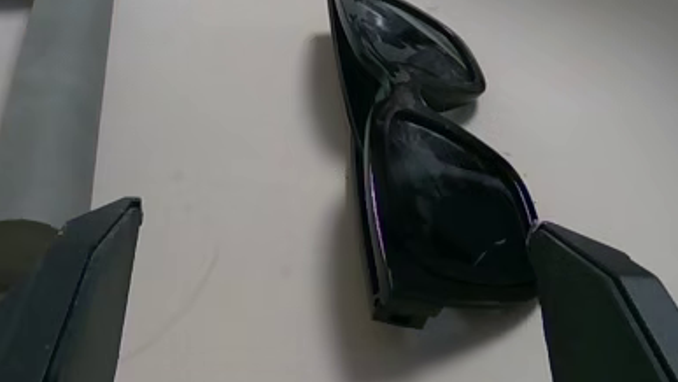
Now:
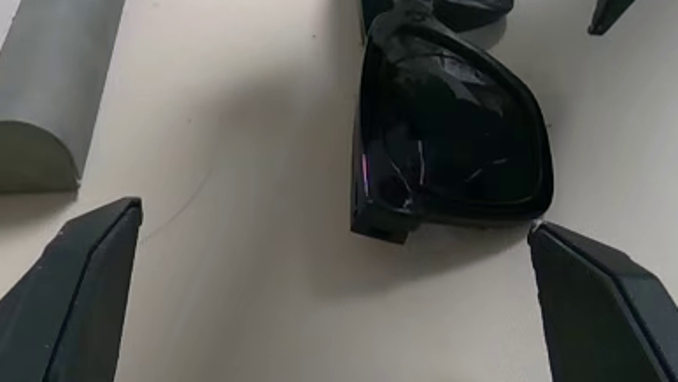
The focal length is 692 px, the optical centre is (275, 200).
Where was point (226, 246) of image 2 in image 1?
[241, 337]
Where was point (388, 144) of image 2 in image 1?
[398, 228]
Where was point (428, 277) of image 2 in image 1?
[443, 360]
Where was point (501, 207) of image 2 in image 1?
[507, 288]
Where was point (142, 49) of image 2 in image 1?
[127, 133]
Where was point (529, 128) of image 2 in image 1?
[520, 208]
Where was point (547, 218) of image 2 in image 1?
hidden
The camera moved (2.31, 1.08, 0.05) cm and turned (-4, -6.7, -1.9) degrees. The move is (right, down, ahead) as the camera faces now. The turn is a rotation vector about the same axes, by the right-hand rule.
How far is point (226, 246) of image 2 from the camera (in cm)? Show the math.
Match in image 1: (241, 337)
Lens distortion: small
Without the rotation = (241, 337) rotated by (4, 6.7, 1.9) degrees = (318, 288)
Disparity in x = 318 - 226 = 92 px
Pixels from centre = 318 - 275 = 43 px
Depth = (focal length · move right - pixels from centre · move ahead) / disparity = (692 · 2.31 - 43 · 0.05) / 92 = (1598.52 - 2.15) / 92 = 1596.37 / 92 = 17.4 cm
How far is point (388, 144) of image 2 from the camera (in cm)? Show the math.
Match in image 1: (398, 228)
Lens distortion: small
Without the rotation = (398, 228) rotated by (4, 6.7, 1.9) degrees = (483, 185)
Disparity in x = 483 - 388 = 95 px
Pixels from centre = 483 - 275 = 208 px
Depth = (focal length · move right - pixels from centre · move ahead) / disparity = (692 · 2.31 - 208 · 0.05) / 95 = (1598.52 - 10.4) / 95 = 1588.12 / 95 = 16.7 cm
